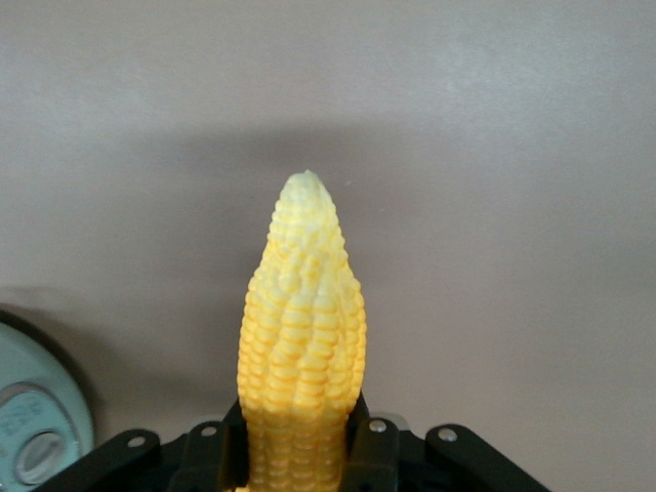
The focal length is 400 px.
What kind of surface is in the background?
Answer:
A plain, smooth grey surface
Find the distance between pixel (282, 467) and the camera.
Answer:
12.0 cm
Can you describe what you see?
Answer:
A yellow ear of corn is between my black gripper fingers against a plain grey surface, with part of a round pale blue-green object at the lower left.
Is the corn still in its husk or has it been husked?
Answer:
It has been husked, with its kernels showing.
